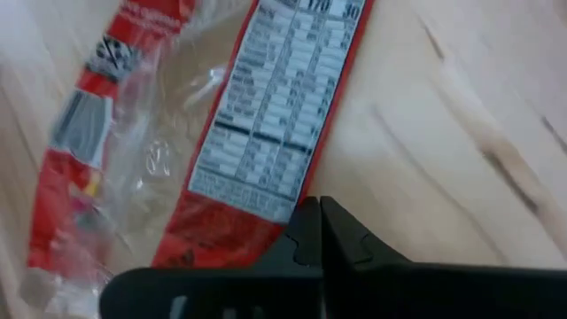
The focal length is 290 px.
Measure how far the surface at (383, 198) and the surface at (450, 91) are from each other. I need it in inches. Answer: It comes to 1.9 in.
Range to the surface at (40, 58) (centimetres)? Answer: Roughly 15.2 cm.
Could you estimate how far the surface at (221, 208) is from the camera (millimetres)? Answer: Looks like 103 mm.
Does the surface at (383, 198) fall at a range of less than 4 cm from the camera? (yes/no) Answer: no
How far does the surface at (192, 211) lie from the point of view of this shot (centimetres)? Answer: Around 10.4 cm.
